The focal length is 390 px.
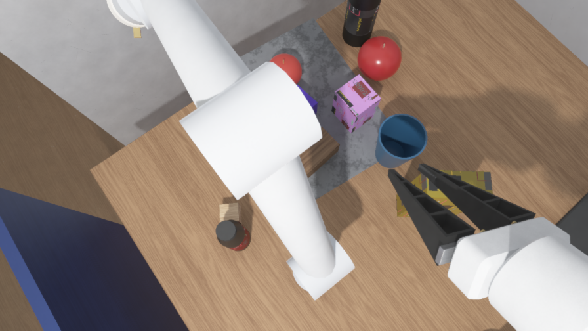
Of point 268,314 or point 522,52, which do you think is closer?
point 268,314

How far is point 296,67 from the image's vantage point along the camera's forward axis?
2.437 ft

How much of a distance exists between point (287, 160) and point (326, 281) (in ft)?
0.951

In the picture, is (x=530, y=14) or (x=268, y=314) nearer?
(x=268, y=314)

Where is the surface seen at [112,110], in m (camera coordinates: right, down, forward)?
(-0.523, -0.158, 1.126)

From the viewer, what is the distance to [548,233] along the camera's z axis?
0.311 metres

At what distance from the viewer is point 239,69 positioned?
0.861ft

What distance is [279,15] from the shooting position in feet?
4.160

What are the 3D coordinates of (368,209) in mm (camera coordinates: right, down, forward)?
(137, 81, 720)

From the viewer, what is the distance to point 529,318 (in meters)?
0.264

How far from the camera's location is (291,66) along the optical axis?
2.415ft

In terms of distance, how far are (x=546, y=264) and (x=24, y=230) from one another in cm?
71.0

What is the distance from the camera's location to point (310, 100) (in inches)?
28.53

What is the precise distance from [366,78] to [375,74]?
5.2 centimetres

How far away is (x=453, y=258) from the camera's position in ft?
1.022

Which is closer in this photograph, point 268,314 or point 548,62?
point 268,314

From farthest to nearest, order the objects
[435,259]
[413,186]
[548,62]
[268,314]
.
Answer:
[548,62]
[268,314]
[413,186]
[435,259]

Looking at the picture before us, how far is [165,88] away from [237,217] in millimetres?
675

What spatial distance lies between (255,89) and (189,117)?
0.143ft

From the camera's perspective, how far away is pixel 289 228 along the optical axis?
0.338 metres

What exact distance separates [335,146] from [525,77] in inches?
16.73

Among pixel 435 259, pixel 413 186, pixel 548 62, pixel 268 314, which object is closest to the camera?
pixel 435 259

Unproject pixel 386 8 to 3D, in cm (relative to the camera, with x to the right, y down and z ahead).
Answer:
(19.9, -33.8, 84.1)
